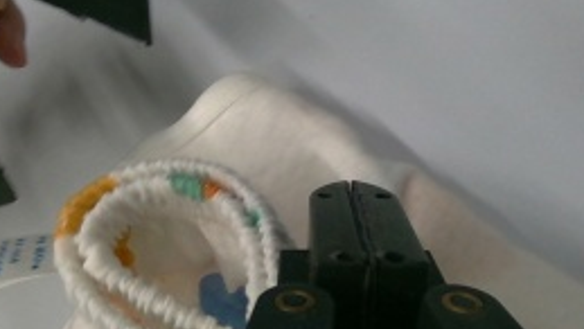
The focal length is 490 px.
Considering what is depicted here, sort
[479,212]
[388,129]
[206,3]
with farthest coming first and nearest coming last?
[206,3] → [388,129] → [479,212]

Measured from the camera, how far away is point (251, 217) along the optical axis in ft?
0.376

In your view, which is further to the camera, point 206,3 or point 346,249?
point 206,3

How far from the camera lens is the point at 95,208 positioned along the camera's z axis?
0.408 feet

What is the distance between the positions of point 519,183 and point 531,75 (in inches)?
1.21

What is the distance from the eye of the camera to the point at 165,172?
5.06 inches

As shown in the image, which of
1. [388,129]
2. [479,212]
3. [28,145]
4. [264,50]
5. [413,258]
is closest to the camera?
[413,258]

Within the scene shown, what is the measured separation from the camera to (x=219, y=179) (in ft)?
0.404

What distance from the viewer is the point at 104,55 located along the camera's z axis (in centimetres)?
23.0

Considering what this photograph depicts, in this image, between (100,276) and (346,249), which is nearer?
(346,249)

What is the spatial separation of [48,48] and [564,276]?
0.253 m

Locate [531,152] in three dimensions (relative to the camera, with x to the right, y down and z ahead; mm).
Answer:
(63, -3, 127)

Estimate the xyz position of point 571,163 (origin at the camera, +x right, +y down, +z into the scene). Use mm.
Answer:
(70, 0, 121)

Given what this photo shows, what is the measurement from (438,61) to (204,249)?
0.290 ft

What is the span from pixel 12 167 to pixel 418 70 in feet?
0.655

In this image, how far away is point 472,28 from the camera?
146mm

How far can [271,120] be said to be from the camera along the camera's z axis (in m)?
0.140

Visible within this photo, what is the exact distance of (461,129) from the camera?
0.454 feet

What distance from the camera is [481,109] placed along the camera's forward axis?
13.7 centimetres

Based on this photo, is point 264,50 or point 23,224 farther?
point 23,224

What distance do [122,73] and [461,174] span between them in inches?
6.08

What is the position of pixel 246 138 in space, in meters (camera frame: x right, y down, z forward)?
(-0.013, -0.007, 0.142)

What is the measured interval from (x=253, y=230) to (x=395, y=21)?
0.089 metres
